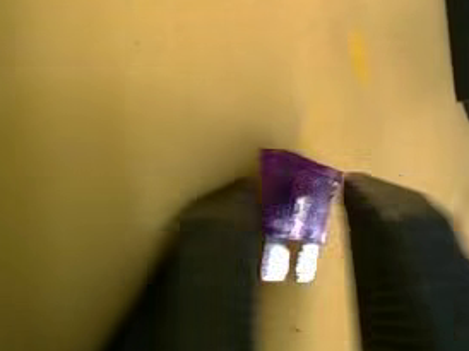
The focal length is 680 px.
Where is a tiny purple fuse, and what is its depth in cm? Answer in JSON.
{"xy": [298, 197], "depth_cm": 10.3}
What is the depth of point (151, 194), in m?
0.080
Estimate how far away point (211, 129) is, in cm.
9.2
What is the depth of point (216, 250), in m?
0.075
